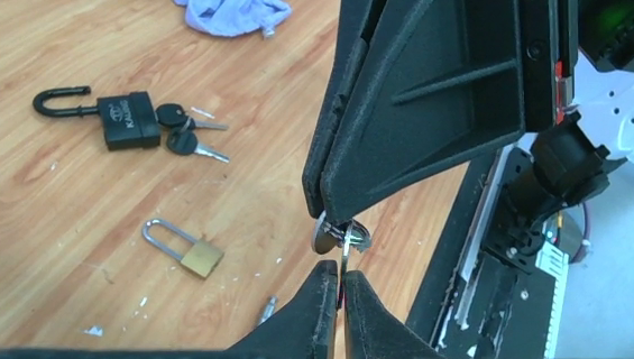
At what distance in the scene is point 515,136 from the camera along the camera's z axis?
0.154 m

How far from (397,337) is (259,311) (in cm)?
35.7

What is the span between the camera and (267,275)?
45.0cm

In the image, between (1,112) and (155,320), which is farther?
(1,112)

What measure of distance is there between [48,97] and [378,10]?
43.7cm

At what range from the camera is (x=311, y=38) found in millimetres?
674

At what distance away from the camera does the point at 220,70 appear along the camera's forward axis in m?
0.583

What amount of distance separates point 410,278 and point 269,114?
24.3 centimetres

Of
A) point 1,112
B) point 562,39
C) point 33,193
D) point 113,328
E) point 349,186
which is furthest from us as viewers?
point 1,112

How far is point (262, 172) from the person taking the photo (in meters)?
0.516

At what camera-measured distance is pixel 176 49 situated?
579mm

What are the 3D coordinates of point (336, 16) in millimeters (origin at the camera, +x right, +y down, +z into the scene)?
(29, -237, 725)

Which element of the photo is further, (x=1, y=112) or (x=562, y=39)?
(x=1, y=112)

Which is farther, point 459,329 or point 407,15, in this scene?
point 459,329

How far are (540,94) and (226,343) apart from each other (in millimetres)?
331

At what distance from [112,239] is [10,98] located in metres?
0.176

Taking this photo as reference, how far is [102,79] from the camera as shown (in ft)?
1.705

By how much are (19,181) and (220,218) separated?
0.563ft

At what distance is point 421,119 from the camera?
14.1 cm

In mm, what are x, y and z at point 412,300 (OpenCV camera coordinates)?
(98, 123, 484)

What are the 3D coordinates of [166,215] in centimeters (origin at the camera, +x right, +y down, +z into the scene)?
(-13.8, 3.4, 45.1)

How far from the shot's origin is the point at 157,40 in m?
0.577

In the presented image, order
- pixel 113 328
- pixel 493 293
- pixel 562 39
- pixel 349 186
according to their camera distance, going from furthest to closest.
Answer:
pixel 493 293 > pixel 113 328 > pixel 562 39 > pixel 349 186
